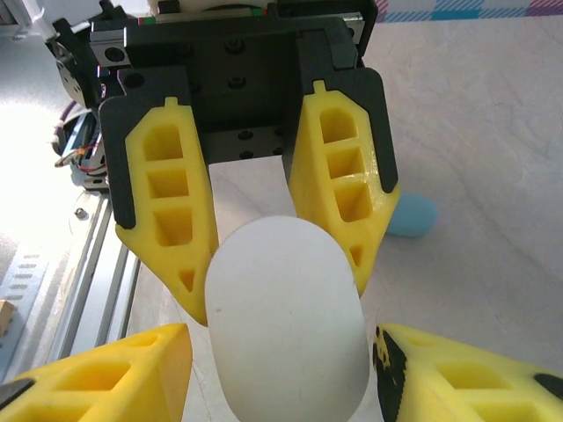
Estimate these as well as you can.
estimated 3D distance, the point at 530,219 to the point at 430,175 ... 109mm
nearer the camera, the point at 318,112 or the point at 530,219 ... the point at 318,112
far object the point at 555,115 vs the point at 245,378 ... the point at 555,115
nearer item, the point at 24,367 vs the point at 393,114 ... the point at 24,367
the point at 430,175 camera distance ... 397mm
